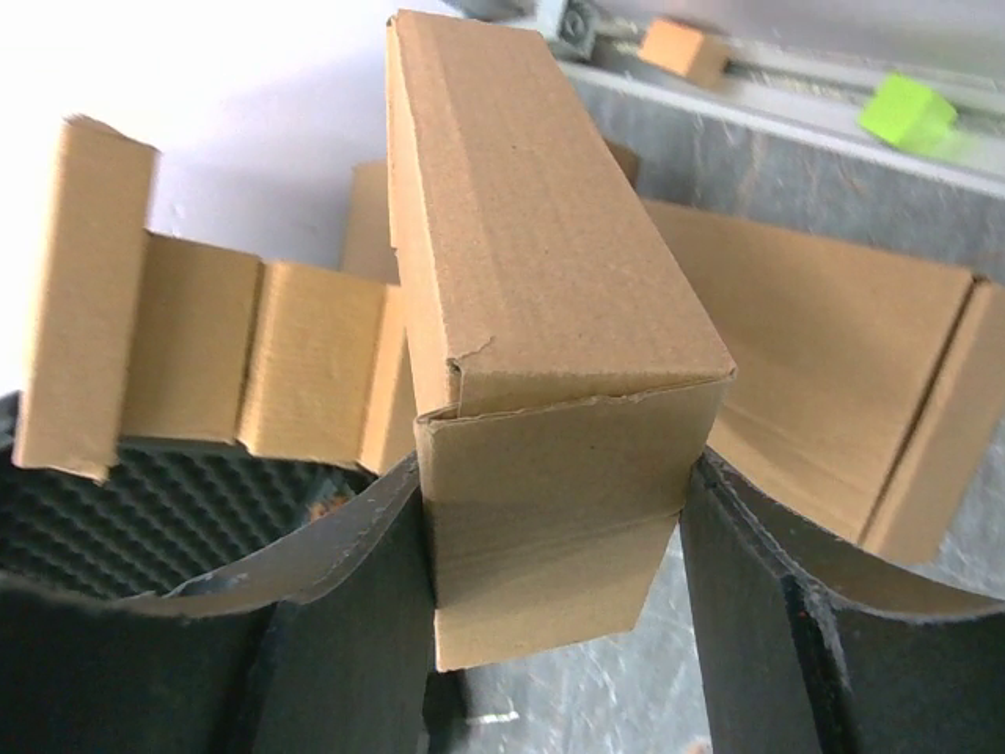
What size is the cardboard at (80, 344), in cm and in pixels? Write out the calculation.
Real size ≈ 13.2 cm
Endpoints: (62, 468), (112, 129)
Size in the image = √((112 - 62)² + (468 - 129)²) = 343 px
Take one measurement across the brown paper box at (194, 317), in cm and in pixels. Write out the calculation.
Real size ≈ 8.7 cm
Endpoints: (177, 437), (206, 245)
Size in the image = √((206 - 177)² + (437 - 245)²) = 194 px
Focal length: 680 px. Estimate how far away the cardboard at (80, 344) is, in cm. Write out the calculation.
Depth = focal length · real size / size in the image = 680 · 13.2 / 343 = 26.2 cm
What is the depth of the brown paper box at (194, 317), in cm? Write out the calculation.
Depth = focal length · real size / size in the image = 680 · 8.7 / 194 = 30.5 cm
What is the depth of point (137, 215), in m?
0.265
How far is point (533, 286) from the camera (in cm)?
11.9
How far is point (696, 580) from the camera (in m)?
0.128
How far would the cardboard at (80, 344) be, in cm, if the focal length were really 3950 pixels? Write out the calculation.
Depth = focal length · real size / size in the image = 3950 · 13.2 / 343 = 152.0 cm
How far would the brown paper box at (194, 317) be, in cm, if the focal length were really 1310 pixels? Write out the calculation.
Depth = focal length · real size / size in the image = 1310 · 8.7 / 194 = 58.7 cm
